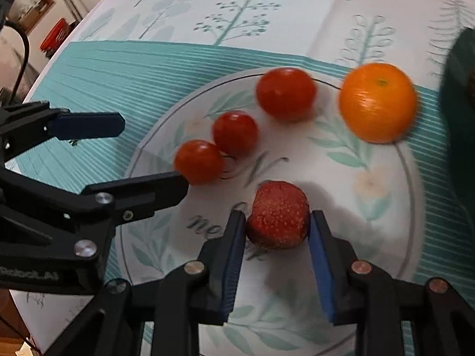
Query: If the bumpy red lychee is pushed straight away from the orange @ 378,102, which way does the bumpy red lychee slide in the image, right or left?
Result: left
Query: As the camera sees it, on which side, right or left, is the bumpy red lychee free to be touched without a sideways swipe also catching the orange @ 378,102?
Result: left
